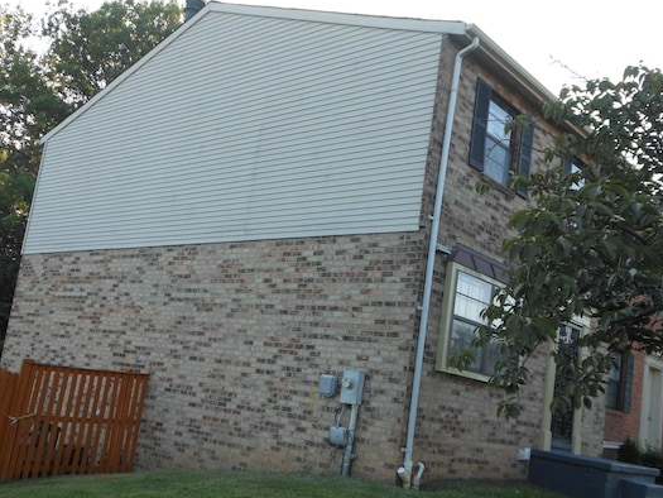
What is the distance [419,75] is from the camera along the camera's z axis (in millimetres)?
9950

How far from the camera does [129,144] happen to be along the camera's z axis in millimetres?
14009

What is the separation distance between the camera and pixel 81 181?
14755 mm

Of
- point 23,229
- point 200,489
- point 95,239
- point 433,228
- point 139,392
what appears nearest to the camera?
point 200,489

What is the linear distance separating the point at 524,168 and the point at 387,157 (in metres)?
2.67

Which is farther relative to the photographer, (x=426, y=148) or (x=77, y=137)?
(x=77, y=137)

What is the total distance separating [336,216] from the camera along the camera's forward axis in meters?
10.2

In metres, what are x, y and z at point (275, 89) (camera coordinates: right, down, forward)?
(-0.88, -2.52, 11.78)

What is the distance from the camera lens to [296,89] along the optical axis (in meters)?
11.5

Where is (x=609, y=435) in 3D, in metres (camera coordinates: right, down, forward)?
(5.39, 3.61, 14.52)

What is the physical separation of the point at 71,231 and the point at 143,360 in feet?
12.4

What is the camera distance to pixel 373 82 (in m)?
10.5

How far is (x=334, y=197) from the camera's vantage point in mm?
10328

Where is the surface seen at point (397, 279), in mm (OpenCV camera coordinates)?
(816, 385, 9282)

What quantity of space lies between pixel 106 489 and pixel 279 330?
3357mm

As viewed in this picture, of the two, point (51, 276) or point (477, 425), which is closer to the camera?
point (477, 425)

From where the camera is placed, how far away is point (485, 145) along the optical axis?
10.7 m

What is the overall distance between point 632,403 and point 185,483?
11101 mm

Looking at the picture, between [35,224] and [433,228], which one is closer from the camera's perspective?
[433,228]

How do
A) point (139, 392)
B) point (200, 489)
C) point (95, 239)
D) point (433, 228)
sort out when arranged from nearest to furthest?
point (200, 489)
point (433, 228)
point (139, 392)
point (95, 239)

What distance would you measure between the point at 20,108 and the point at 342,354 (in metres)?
20.2

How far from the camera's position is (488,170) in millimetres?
10766

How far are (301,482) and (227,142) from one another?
612 cm
